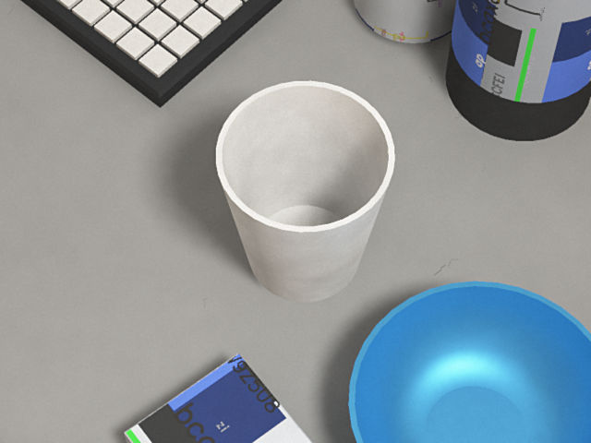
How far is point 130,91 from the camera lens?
0.867 metres

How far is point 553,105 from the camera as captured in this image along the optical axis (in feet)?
2.690

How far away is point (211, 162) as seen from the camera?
2.763 ft

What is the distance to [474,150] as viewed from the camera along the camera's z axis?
33.31 inches

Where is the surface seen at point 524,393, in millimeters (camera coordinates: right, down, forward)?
(121, 91, 764)

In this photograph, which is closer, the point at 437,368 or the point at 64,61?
the point at 437,368

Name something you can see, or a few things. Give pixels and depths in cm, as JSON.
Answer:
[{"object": "cup", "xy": [305, 182], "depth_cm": 80.7}]

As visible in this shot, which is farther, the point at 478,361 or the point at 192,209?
the point at 192,209

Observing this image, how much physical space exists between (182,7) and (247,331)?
214mm

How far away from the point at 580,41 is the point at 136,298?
0.278 m

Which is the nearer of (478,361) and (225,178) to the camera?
(225,178)

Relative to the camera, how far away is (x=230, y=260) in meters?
0.810

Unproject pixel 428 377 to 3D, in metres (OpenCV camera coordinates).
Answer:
(0.070, 0.083, 0.767)

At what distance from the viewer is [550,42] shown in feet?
2.514

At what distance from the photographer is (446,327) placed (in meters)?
0.765

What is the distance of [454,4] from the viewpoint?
0.857 meters

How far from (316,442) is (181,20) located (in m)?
0.277

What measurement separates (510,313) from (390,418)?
8.4 centimetres
